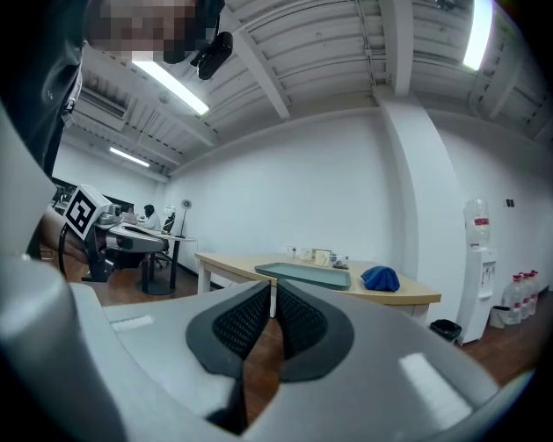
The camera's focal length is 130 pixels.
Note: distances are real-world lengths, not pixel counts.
the spot at pixel (x=396, y=187) / the spot at pixel (x=286, y=197) distance ... 1.19 m
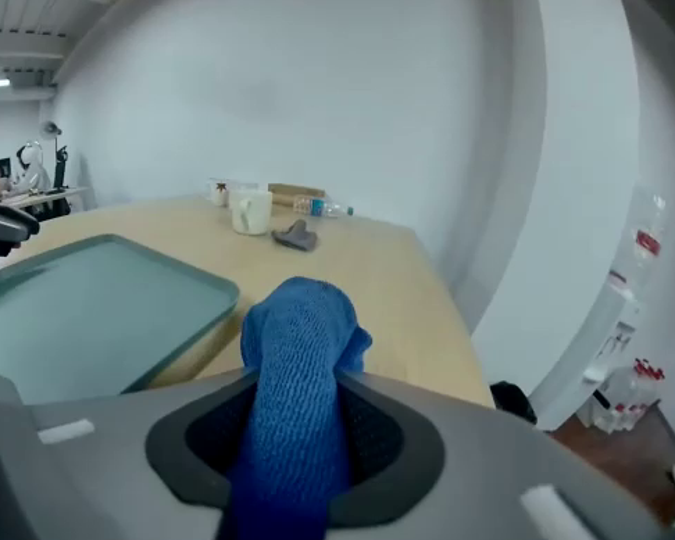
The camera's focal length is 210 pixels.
the spot at pixel (x=192, y=131) / the spot at pixel (x=252, y=190) distance ... 1.06 m
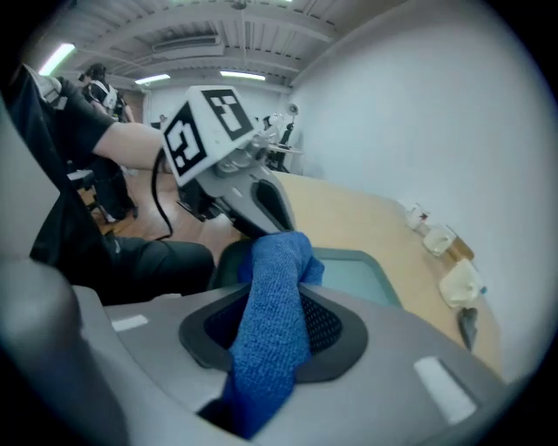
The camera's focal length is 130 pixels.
the spot at pixel (x=389, y=171) / the spot at pixel (x=349, y=258) distance ... 1.07 m
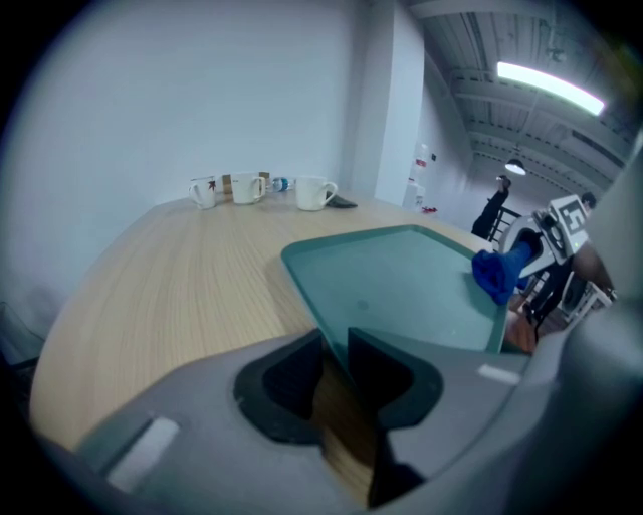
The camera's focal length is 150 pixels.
the spot at pixel (x=348, y=379) / the spot at pixel (x=390, y=188) distance ... 1.22 m
